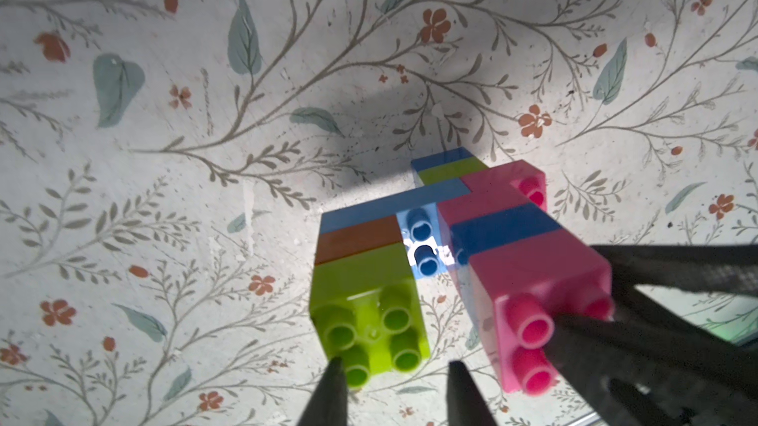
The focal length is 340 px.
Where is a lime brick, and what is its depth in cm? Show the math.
Position in the image: (364, 299)
Endpoints: (317, 332), (419, 303)
Span in pixels = sqrt((419 - 317)^2 + (332 - 303)^2) = 106 px
Physical span ≈ 3.0 cm
Distance = focal length * physical span / span in pixels = 340 * 3.0 / 106 = 9.6 cm
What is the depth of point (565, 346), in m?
0.085
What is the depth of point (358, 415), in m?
0.241
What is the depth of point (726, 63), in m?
0.202
